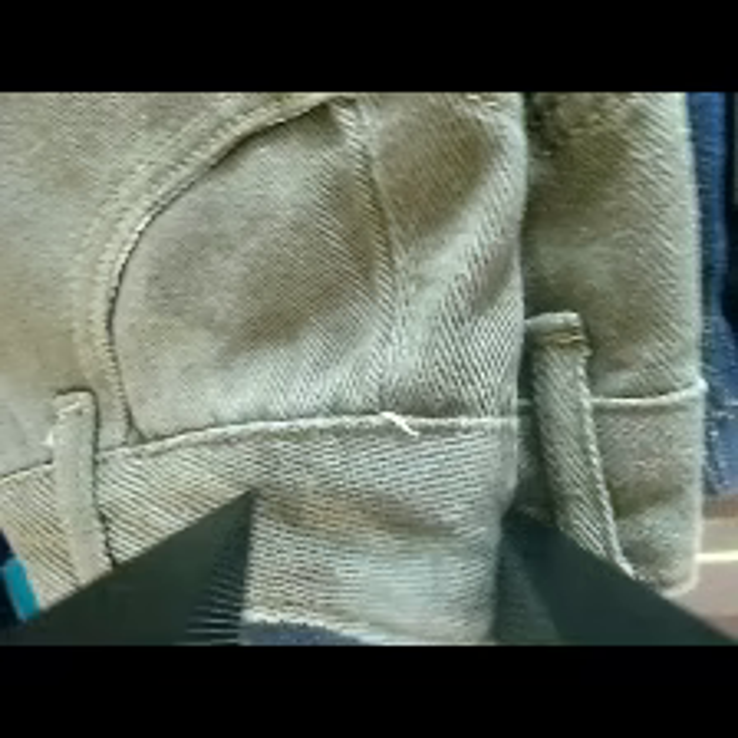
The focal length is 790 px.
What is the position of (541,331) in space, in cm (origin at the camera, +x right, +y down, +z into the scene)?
(3.7, -1.0, 15.0)

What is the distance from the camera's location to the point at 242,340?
6.86 inches

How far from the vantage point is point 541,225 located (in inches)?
5.81

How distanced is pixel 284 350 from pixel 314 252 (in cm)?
2.2

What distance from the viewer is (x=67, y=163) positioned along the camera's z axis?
0.186m

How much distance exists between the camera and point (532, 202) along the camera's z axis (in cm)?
14.7

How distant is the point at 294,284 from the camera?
0.541 ft

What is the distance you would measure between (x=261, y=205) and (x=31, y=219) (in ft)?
0.225

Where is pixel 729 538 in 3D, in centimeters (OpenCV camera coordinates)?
(10.1, 4.1, 20.7)

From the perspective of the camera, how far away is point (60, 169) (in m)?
0.187

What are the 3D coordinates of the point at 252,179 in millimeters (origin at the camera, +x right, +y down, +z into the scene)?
(-19, -42, 163)

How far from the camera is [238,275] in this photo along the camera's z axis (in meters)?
0.172

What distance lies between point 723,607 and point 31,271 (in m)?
0.204

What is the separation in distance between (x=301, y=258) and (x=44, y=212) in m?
0.074

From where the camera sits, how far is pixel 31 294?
8.03 inches

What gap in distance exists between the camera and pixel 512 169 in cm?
13.7
